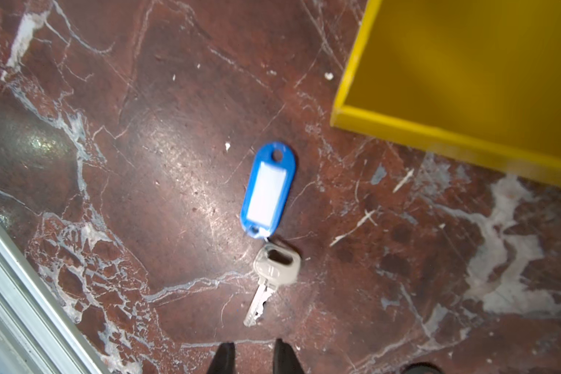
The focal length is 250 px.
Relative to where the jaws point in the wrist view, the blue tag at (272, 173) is 47 millimetres up.
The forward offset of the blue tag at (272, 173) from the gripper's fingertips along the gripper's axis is 61 millimetres.
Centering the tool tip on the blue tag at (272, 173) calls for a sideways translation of 9 millimetres right.
